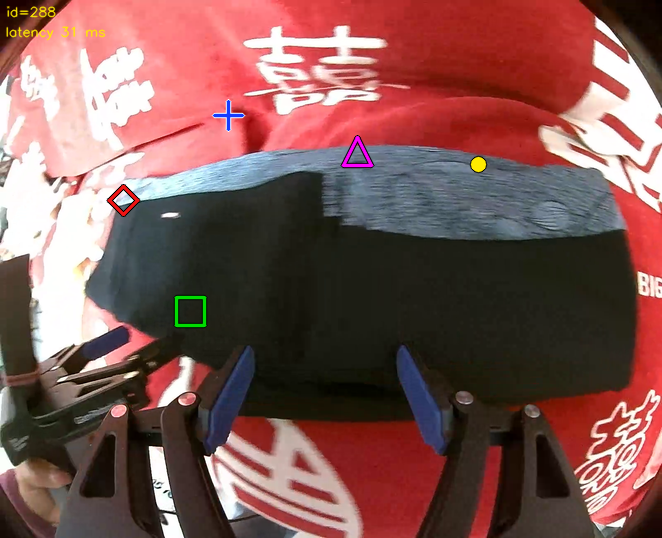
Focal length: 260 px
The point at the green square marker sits 20.9 cm from the camera.
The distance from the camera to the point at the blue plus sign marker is 27.2 cm.
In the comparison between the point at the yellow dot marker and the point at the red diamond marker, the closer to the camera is the point at the yellow dot marker.
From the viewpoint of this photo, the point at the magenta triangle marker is 18.0 cm away.
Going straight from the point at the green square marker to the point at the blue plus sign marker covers 26.0 cm.
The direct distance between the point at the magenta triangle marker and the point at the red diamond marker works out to 32.0 cm.
